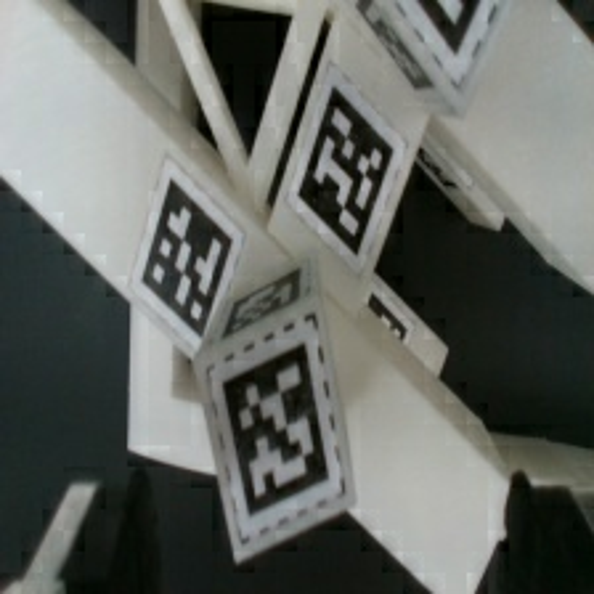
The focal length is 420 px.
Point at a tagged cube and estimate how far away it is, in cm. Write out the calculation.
Location: (277, 430)
Edge pixels: (209, 426), (337, 399)
Size in the image = sqrt((337 - 209)^2 + (426 - 399)^2) = 131 px
True size: about 2.9 cm
Depth = focal length * true size / size in the image = 420 * 2.9 / 131 = 9.3 cm
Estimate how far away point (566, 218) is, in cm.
11.8
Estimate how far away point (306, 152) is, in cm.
11.7
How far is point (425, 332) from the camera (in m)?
0.197
